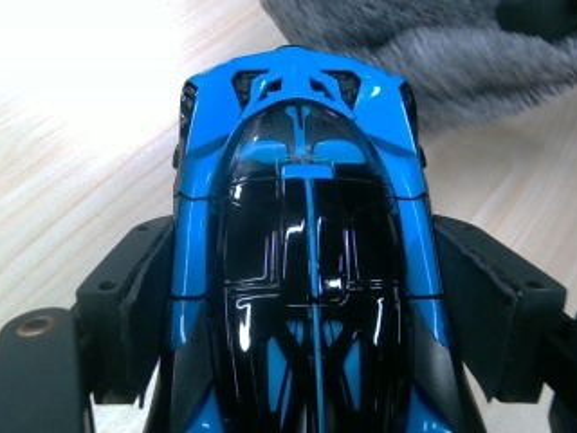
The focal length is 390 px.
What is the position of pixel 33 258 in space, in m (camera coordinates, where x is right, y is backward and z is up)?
(-0.110, -0.161, -0.018)

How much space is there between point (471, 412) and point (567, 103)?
0.694ft

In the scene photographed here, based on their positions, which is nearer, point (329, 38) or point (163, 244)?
point (163, 244)

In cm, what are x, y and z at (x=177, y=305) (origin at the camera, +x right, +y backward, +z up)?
(-2.2, -7.7, -1.8)

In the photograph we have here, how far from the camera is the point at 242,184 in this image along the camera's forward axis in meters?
0.083

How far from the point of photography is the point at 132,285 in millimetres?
66

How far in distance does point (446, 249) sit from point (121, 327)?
6.4 centimetres

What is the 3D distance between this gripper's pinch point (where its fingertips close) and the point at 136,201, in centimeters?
9.8

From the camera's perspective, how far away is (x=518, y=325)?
0.064 metres

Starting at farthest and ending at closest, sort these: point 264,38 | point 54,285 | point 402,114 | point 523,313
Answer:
point 264,38 → point 54,285 → point 402,114 → point 523,313

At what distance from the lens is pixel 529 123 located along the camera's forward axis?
0.211m

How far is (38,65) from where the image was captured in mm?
214

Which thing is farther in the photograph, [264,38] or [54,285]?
[264,38]

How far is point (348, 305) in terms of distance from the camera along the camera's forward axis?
0.074 meters

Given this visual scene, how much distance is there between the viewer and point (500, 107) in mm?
161

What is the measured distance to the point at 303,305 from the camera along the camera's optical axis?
0.237ft

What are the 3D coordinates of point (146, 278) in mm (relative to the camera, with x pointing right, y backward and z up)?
(-25, -69, -11)

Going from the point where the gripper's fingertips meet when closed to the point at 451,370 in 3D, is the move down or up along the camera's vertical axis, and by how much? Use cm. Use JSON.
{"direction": "down", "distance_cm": 2.1}

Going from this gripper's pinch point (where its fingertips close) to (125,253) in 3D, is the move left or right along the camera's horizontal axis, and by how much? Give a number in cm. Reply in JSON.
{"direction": "left", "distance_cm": 3.3}

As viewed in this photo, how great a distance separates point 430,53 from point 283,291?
12.4cm

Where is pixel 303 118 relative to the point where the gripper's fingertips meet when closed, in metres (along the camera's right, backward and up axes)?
(0.001, 0.018, 0.031)

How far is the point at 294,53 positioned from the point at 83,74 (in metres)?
0.157

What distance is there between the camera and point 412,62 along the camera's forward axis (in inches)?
6.26

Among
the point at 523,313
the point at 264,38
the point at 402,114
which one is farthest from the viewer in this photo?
the point at 264,38

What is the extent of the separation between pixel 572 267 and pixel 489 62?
9.5 centimetres

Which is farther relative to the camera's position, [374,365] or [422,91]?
[422,91]

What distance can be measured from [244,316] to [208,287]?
0.011 m
